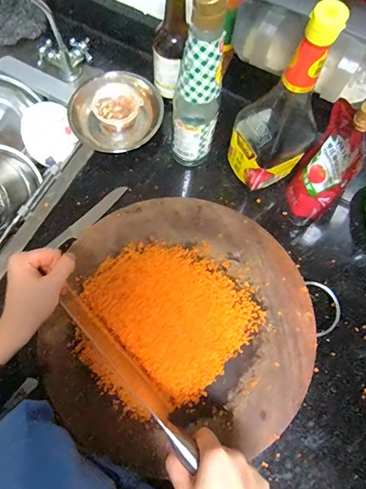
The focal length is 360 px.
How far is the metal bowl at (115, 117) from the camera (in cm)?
57.4
